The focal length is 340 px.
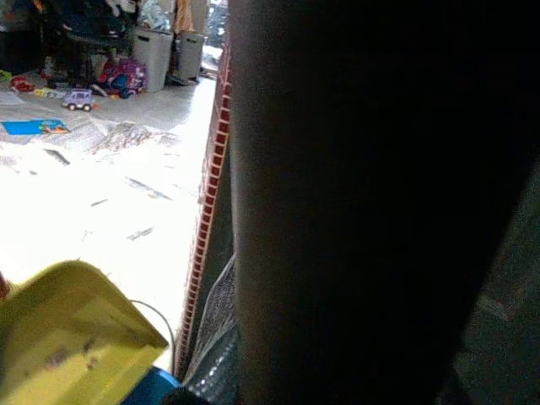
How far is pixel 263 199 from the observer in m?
0.065

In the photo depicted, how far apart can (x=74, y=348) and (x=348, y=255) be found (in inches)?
24.23

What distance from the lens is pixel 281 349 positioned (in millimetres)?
72

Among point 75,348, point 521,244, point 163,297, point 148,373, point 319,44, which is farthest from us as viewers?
point 163,297

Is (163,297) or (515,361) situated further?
(163,297)

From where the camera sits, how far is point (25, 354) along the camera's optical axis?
0.505 meters

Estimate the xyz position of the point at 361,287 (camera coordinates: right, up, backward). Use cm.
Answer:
(1.6, -1.6, -6.3)

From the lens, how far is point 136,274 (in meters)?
1.115

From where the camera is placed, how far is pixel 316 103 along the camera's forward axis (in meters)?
0.055

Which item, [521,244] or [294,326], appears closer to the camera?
[294,326]

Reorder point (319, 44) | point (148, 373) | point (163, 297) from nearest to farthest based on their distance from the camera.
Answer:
point (319, 44)
point (148, 373)
point (163, 297)

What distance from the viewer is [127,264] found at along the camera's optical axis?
1.144 meters

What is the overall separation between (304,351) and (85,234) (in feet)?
4.362

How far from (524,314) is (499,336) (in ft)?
0.143

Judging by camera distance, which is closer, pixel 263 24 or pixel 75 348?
pixel 263 24

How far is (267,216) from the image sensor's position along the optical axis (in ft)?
0.216

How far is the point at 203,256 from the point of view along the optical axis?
2.088 feet

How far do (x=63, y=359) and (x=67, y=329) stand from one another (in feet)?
0.139

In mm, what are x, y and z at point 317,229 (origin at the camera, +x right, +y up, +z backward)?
(8, -6, -61)

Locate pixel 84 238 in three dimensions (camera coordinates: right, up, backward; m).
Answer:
(-0.657, -0.142, -1.202)

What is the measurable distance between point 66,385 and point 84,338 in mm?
65

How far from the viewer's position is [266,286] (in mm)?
71

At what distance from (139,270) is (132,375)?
0.635 m
